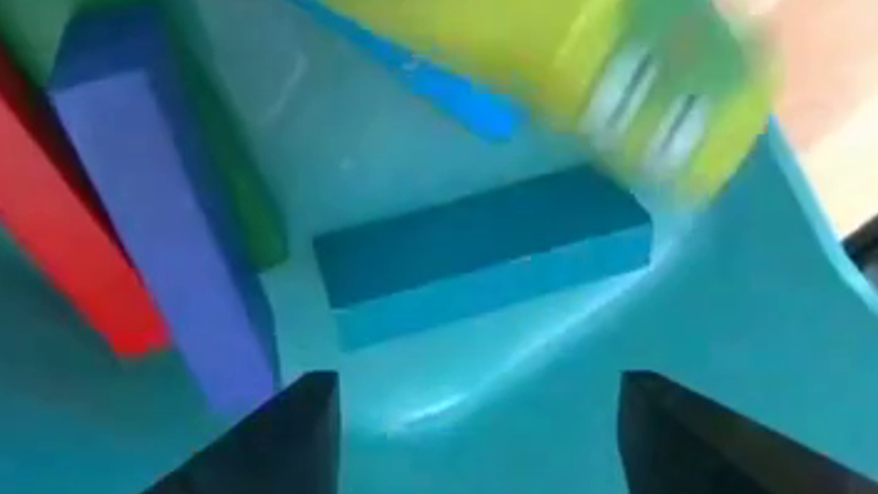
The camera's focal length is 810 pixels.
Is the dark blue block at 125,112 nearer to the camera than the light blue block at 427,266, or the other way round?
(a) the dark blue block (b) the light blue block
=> a
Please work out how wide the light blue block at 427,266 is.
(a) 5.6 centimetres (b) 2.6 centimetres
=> b
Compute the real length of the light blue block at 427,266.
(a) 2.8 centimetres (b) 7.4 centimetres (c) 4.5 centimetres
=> b
